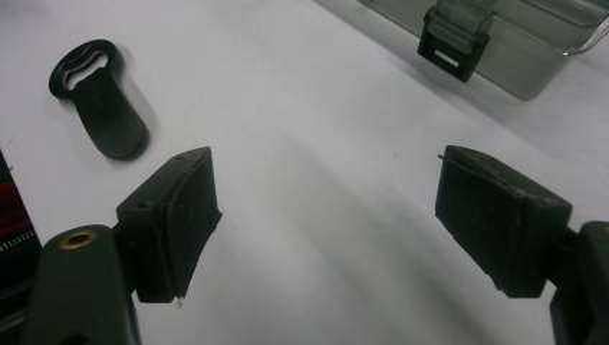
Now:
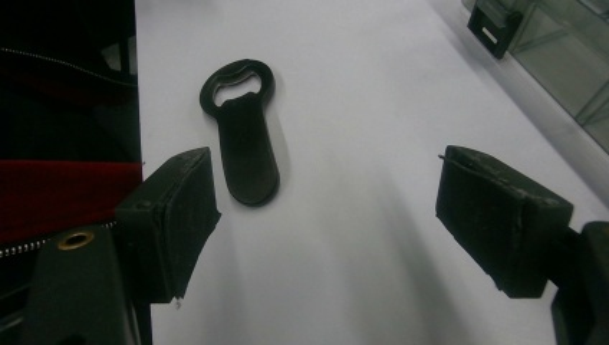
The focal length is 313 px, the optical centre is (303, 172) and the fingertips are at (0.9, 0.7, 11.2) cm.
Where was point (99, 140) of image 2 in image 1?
out of view
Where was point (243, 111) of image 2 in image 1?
[95, 84]
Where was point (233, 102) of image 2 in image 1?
[84, 81]
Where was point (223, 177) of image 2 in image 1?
[92, 144]
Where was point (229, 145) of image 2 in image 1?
[90, 118]
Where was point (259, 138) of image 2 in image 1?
[117, 102]
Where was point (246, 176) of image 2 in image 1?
[112, 136]
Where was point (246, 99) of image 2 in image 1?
[96, 75]
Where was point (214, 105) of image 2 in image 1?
[67, 90]
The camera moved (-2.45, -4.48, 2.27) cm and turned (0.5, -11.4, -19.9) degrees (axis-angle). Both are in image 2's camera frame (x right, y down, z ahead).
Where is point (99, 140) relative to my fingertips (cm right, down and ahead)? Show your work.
Same point in image 1: out of view, so can't triangulate
Depth: about 26.9 cm
Right of the camera: about -17.7 cm
Down from the camera: about -2.8 cm
From the fingertips = (right, down, depth) - fingertips = (-17.7, -2.8, 26.9) - (0.9, 0.7, 11.2) = (-18.6, -3.5, 15.7) cm
Between the fingers? no
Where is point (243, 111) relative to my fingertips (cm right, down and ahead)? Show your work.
Same point in image 1: (95, 84)
Lens distortion: small
Corrected for the turn = (95, 84) rotated by (-0.5, 11.4, 19.9) degrees = (211, 45)
Shift in y = 45 - 111 = -66 px
Pixels from centre = 45 - 172 = -127 px
Depth = (focal length * move down - pixels from centre * move ahead) / shift = (313 * (-4.48) - (-127) * 2.27) / (-66) = (-1402.24 - (-288.29)) / (-66) = -1113.95 / (-66) = 16.9 cm
Right of the camera = (x - centre x) * depth / focal length = (243 - 303) * 16.9 / 313 = -3.2 cm
Down from the camera = (y - centre y) * depth / focal length = (111 - 172) * 16.9 / 313 = -3.3 cm
From the fingertips = (right, down, depth) - fingertips = (-3.2, -3.3, 16.9) - (0.9, 0.7, 11.2) = (-4.1, -4.0, 5.7) cm
Between the fingers? no
